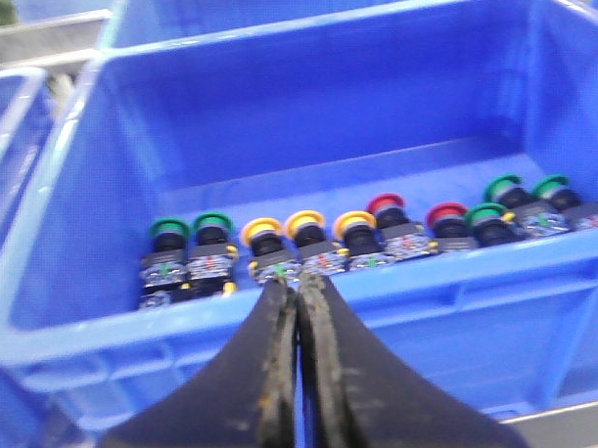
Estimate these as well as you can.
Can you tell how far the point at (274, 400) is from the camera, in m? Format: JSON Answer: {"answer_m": 0.068}
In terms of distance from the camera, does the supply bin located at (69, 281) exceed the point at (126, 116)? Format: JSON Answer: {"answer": false}
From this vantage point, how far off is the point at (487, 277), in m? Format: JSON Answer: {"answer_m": 0.206}
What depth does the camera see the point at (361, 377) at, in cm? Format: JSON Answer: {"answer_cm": 7.0}
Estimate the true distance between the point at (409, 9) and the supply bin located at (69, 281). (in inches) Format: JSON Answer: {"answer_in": 14.3}
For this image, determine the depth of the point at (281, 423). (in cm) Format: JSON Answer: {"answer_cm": 6.9}
